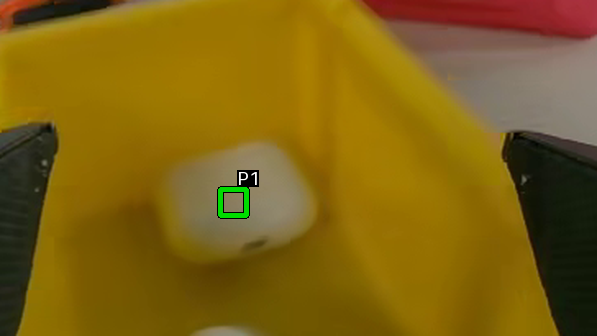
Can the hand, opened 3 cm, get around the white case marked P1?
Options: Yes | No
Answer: No
